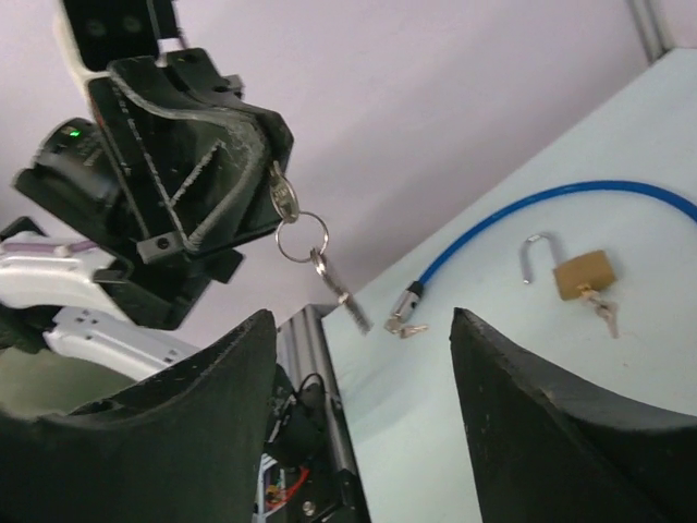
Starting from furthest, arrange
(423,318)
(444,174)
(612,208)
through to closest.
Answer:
(444,174)
(423,318)
(612,208)

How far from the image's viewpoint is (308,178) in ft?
2.480

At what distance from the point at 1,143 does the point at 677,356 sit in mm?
846

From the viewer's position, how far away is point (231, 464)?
0.095 metres

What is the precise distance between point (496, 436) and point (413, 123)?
0.703m

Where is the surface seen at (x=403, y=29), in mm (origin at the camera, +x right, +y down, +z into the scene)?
(81, -340, 683)

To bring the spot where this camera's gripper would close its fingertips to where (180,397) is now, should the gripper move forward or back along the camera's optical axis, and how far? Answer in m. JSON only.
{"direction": "back", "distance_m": 0.072}

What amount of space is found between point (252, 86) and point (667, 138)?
0.561 metres

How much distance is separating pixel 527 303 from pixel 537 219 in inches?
5.78

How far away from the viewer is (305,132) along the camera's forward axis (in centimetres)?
72.4

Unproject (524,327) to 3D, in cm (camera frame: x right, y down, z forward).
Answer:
(19.4, 7.3, 50.8)

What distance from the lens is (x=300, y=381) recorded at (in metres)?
0.696

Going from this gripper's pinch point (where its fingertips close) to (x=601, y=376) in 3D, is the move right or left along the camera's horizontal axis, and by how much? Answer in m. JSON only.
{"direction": "right", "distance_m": 0.224}

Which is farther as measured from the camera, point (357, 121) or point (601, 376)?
point (357, 121)

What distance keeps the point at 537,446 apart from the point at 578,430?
0.015m

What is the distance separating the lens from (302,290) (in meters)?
0.840

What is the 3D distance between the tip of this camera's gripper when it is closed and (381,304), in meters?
0.569

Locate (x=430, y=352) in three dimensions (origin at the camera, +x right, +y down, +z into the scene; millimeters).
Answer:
(102, 112, 576)

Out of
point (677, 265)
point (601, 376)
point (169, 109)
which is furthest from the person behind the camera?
point (677, 265)

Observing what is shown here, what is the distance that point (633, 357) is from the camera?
40.5 centimetres

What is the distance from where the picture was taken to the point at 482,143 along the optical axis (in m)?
0.777

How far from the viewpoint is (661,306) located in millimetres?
421

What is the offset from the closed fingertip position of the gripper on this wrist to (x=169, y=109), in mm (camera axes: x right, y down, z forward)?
(-81, -82, 52)

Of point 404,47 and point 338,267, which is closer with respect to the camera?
point 404,47

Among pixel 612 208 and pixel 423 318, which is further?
pixel 423 318

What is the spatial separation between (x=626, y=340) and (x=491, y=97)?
1.541 ft

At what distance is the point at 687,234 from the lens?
0.455m
